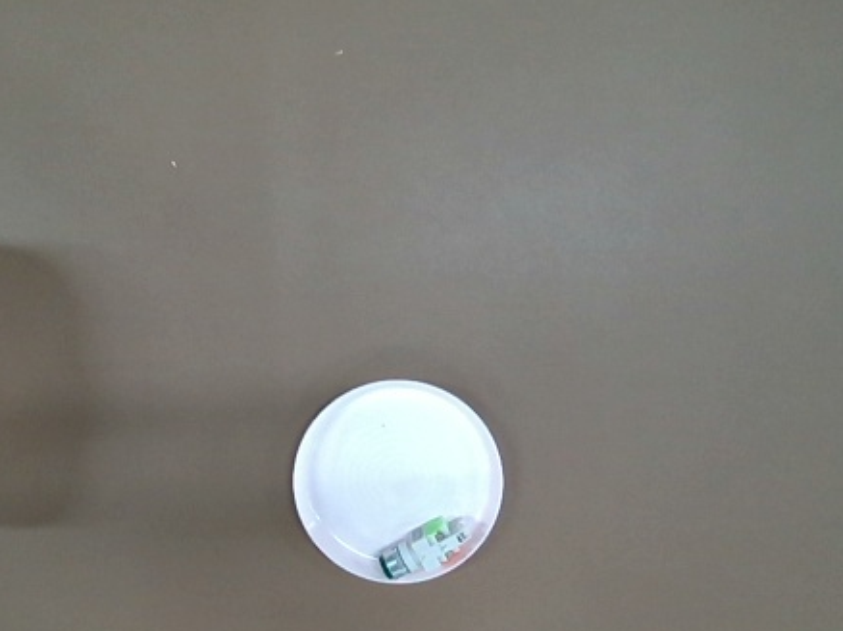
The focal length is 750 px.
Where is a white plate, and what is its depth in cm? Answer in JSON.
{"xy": [395, 454], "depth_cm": 66.6}
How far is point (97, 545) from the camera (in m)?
0.693
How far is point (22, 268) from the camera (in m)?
0.650
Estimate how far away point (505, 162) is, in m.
0.625
